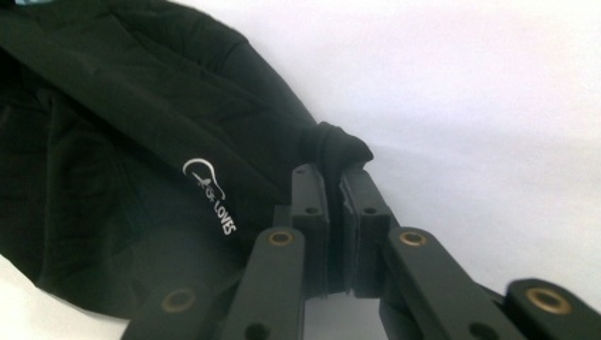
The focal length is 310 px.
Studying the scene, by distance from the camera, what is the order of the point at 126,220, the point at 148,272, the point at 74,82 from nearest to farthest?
1. the point at 148,272
2. the point at 126,220
3. the point at 74,82

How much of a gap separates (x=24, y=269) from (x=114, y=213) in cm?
5.0

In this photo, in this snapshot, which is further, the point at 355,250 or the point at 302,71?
the point at 302,71

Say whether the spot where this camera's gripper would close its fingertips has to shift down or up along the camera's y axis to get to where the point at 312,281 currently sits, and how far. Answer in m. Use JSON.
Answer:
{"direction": "down", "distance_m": 0.020}

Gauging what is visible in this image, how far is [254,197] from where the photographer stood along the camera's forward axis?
13.9 cm

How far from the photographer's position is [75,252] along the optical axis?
14.8 cm

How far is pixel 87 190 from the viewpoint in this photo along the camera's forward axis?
0.555 feet

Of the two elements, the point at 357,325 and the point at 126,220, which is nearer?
the point at 357,325

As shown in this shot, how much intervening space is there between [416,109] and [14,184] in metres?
0.24

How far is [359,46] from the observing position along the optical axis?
0.20 metres

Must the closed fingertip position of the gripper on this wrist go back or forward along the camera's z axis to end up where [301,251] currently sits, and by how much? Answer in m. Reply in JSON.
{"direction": "back", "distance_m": 0.045}

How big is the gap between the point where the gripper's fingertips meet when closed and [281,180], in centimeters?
3.7

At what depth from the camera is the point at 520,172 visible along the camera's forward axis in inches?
5.19

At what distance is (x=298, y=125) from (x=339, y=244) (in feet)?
0.27

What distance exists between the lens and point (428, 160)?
145 mm

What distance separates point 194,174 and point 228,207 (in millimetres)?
25

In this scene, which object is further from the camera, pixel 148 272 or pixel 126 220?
pixel 126 220

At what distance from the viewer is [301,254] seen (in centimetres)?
6.7

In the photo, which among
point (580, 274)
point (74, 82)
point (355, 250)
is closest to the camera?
point (355, 250)

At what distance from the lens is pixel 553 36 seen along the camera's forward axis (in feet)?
0.56

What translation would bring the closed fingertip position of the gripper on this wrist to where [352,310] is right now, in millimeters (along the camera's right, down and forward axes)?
(11, 46, 5)

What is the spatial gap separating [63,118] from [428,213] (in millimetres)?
219

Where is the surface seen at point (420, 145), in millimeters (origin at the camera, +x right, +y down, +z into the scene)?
(59, -13, 150)

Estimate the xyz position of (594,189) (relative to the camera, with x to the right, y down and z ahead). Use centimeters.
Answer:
(11.7, 0.7, 12.1)

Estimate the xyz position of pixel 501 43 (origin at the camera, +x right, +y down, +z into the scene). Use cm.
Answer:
(11.7, -7.4, 17.7)

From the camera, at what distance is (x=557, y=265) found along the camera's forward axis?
0.11m

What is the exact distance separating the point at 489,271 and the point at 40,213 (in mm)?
225
